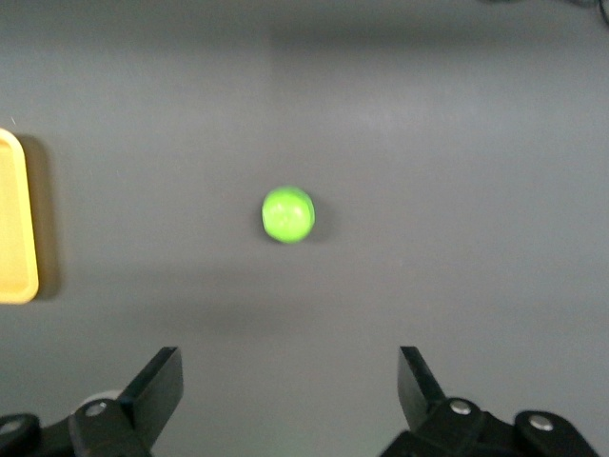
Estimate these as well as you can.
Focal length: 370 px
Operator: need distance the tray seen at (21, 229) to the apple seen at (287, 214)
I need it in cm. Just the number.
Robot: 43.8
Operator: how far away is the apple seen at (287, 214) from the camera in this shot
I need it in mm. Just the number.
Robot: 497
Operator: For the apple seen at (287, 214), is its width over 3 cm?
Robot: Yep
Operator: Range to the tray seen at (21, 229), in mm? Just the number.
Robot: 581
